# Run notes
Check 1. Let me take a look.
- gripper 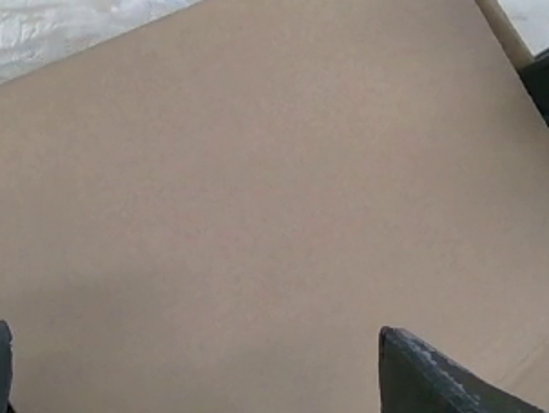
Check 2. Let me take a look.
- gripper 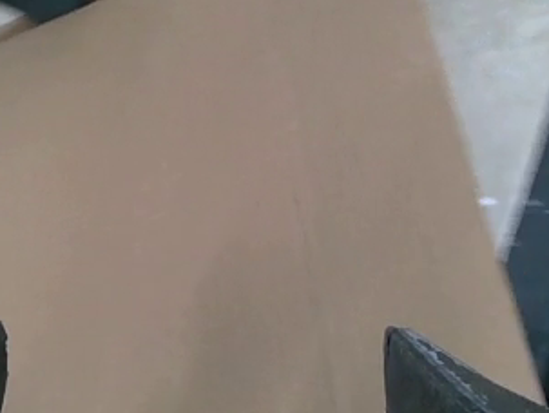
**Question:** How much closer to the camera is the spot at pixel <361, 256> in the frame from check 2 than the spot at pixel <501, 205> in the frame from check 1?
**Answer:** 2.1 in

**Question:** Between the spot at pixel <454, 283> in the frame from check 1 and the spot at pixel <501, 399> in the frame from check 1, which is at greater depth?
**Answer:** the spot at pixel <454, 283> in the frame from check 1

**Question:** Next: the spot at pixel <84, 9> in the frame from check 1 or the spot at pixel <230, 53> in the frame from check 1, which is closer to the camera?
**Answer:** the spot at pixel <230, 53> in the frame from check 1

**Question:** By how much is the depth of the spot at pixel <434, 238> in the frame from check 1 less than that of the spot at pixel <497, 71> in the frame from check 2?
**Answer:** 3.5 in

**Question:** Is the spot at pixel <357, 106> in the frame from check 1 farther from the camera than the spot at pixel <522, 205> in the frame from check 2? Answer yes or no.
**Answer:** no

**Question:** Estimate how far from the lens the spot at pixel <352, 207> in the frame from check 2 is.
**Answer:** 9.8 in

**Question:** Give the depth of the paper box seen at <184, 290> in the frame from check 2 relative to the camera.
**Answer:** 10.0 in

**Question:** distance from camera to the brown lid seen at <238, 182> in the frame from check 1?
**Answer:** 9.6 in

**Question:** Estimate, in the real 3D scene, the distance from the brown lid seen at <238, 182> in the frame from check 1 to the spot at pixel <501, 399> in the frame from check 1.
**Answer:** 5.9 in

